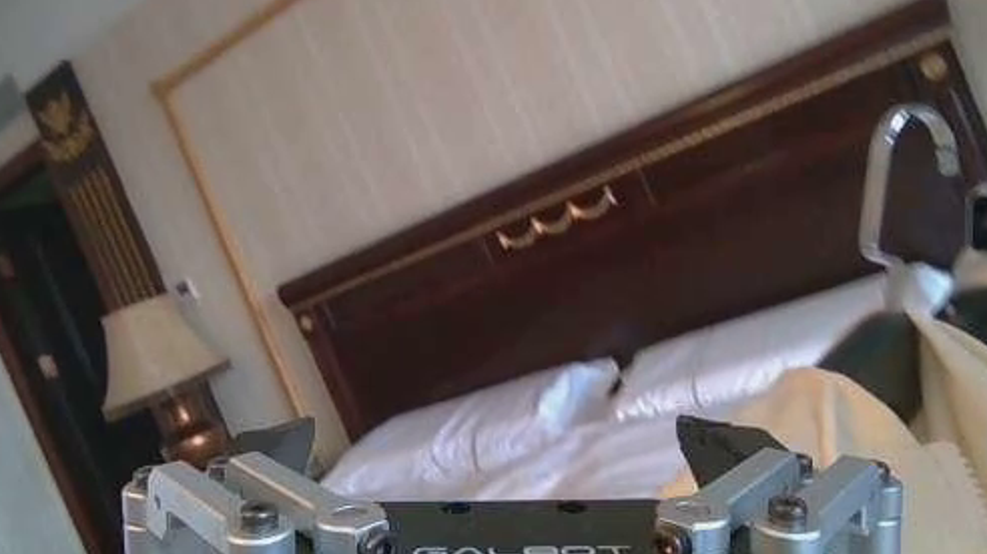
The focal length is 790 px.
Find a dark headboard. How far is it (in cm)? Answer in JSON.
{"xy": [614, 282], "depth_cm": 204.4}
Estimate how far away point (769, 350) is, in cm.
152.5
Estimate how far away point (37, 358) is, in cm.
350.6
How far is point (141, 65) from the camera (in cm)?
271.6
